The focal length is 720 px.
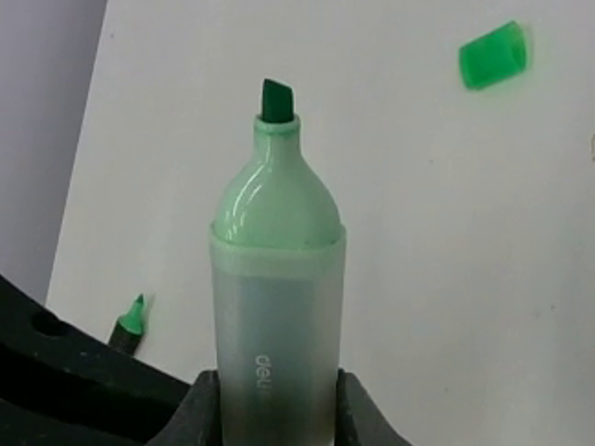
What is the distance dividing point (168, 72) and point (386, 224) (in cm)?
30.3

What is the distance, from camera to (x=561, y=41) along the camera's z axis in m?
0.356

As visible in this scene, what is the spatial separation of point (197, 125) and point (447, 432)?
0.325 metres

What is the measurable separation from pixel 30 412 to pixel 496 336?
0.790 ft

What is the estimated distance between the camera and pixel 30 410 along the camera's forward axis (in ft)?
0.512

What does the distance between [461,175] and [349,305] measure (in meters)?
0.094

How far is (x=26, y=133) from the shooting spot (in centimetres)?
74.2

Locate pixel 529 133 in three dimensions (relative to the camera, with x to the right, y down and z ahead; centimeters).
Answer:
(11.2, -4.3, 35.3)

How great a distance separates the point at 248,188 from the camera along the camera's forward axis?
12.0 cm

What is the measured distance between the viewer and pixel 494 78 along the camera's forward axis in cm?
37.1

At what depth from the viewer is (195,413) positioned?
0.386 feet

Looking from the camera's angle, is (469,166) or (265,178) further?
(469,166)

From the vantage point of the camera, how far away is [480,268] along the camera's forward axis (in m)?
0.349

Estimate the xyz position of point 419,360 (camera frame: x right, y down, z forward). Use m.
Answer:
(0.062, 0.070, 0.359)

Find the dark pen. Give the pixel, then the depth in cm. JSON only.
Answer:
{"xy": [131, 320], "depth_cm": 53.8}

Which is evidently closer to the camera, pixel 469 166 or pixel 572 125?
pixel 572 125

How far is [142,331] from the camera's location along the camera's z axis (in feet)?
1.774

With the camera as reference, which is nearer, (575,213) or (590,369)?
(590,369)
